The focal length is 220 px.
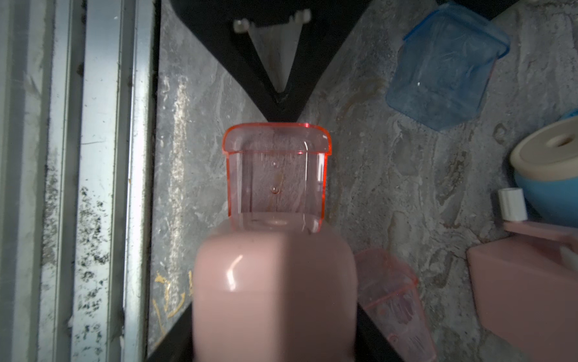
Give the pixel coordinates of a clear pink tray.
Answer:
(277, 178)

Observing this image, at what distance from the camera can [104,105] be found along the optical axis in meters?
0.125

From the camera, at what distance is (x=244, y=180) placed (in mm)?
139

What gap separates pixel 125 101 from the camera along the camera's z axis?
0.417ft

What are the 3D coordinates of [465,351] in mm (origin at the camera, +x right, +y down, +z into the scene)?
(128, 116, 169)

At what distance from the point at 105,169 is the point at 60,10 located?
3.62 inches

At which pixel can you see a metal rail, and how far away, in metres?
(108, 157), 0.125 metres

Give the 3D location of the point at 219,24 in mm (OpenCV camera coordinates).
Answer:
(-20, -42, 62)

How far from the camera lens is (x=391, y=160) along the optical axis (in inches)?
6.27

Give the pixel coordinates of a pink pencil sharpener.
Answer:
[273,292]

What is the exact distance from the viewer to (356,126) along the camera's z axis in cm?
15.5

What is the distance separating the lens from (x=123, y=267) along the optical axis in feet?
0.415

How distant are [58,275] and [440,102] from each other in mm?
268

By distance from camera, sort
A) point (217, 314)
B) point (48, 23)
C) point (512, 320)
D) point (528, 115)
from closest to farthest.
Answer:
point (217, 314) < point (48, 23) < point (512, 320) < point (528, 115)

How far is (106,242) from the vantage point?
12.5 centimetres

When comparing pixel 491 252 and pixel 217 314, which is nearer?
pixel 217 314

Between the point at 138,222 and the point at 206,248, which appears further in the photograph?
the point at 138,222

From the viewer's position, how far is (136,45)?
0.423 feet

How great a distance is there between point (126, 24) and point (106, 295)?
155mm

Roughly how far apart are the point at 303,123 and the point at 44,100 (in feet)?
0.509
